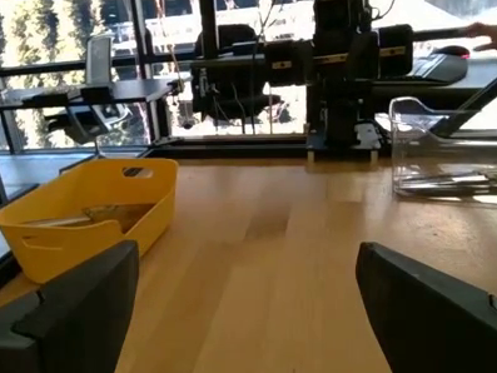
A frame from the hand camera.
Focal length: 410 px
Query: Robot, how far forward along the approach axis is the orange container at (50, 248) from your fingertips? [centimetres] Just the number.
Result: 26.7
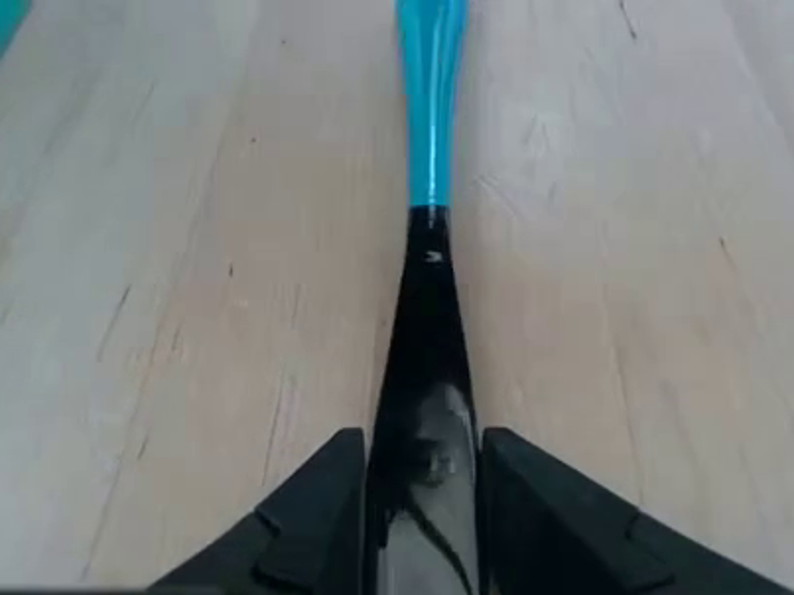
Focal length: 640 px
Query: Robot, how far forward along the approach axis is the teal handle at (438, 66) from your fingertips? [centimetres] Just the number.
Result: 5.7
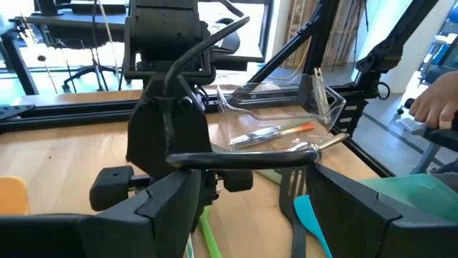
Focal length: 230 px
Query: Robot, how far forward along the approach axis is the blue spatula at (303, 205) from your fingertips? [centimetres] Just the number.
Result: 20.5
